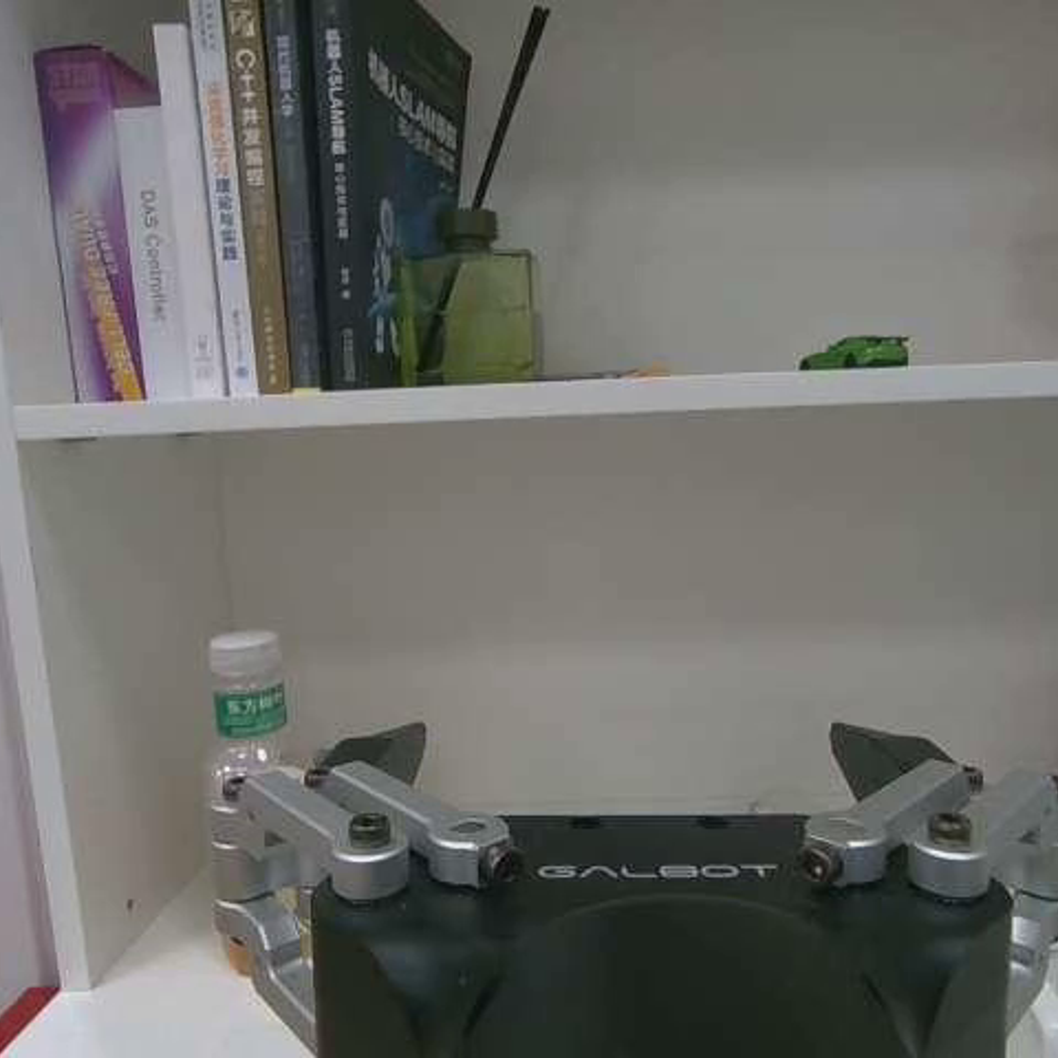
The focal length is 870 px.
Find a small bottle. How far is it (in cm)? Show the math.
Position in the image: (466, 309)
Edges: (400, 301), (532, 292)
Size in the image = sqrt((532 - 400)**2 + (301 - 292)**2) = 132 px
Physical size ~ 8.7 cm
Depth = focal length * physical size / size in the image = 870 * 8.7 / 132 = 57.3 cm
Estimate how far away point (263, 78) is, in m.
0.489
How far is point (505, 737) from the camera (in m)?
0.739
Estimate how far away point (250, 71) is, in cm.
48.9
